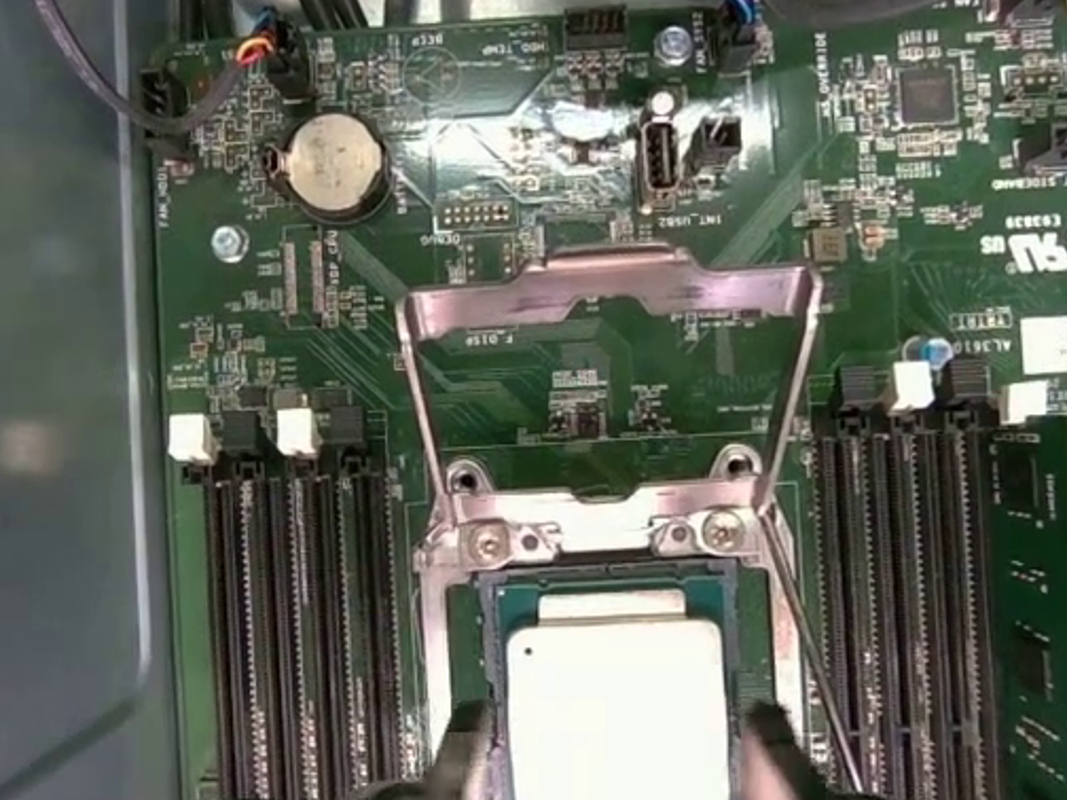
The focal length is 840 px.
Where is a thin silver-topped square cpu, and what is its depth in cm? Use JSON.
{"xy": [617, 714], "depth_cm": 16.2}
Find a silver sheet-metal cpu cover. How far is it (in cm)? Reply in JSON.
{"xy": [602, 271], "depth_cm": 11.4}
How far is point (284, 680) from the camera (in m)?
0.169
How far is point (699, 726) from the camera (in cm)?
16.2
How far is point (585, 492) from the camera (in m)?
0.171
